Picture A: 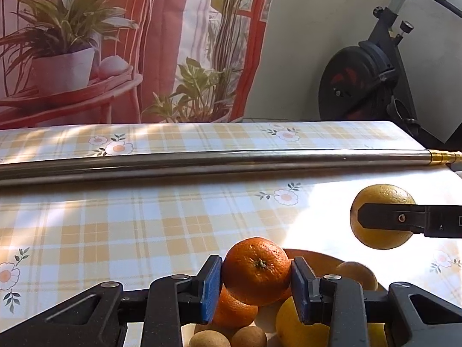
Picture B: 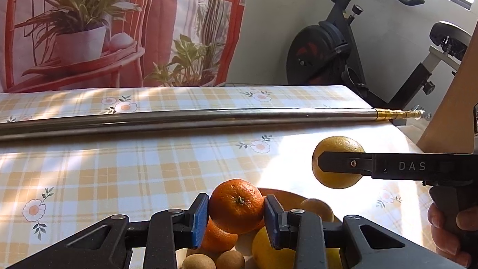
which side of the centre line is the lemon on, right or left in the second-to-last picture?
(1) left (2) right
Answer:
2
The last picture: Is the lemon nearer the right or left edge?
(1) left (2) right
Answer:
2
